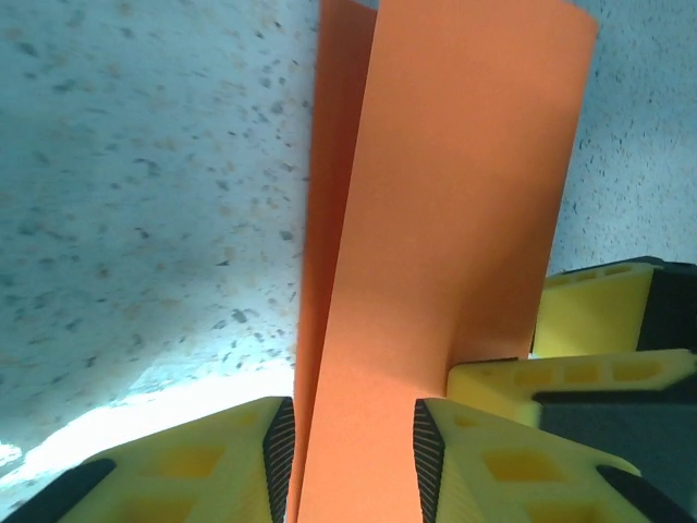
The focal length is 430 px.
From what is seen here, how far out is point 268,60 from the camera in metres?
0.111

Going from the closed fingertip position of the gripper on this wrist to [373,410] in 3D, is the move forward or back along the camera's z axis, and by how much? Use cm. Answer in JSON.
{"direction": "forward", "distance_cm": 4.3}

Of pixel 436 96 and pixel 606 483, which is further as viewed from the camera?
pixel 436 96

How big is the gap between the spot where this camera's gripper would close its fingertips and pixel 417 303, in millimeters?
48

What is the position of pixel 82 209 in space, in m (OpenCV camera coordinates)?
(-0.058, -0.011, 0.092)

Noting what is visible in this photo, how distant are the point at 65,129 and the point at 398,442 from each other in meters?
0.129

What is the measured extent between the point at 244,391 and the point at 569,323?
13.2 centimetres

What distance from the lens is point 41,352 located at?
3.63 inches

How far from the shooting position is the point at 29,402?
3.64 inches

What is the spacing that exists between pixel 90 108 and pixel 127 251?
1.26 inches

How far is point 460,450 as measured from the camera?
0.066 meters

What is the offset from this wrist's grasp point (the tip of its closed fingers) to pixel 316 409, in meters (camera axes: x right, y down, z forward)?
(-0.011, 0.012, 0.040)

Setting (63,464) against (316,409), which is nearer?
(63,464)

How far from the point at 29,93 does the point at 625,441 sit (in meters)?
0.143

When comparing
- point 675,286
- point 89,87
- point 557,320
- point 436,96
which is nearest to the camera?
point 89,87

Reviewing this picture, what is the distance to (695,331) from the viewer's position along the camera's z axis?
155mm

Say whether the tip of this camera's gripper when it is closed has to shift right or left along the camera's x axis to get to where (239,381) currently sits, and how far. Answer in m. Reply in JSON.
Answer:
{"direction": "left", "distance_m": 0.033}

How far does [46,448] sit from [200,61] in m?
0.097

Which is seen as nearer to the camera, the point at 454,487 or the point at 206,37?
the point at 454,487

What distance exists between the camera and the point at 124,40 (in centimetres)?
9.1

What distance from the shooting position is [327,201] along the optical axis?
0.427 ft

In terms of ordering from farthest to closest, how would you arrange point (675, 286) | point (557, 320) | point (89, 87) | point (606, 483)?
point (557, 320)
point (675, 286)
point (89, 87)
point (606, 483)

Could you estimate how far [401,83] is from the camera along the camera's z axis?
0.117 m

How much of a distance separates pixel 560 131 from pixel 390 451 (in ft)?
0.389

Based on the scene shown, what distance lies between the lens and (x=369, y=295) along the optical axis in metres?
0.126

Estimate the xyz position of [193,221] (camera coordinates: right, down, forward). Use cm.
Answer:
(-3.9, -1.0, 10.7)

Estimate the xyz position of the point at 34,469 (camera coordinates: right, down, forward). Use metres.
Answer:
(-0.071, 0.047, 0.095)
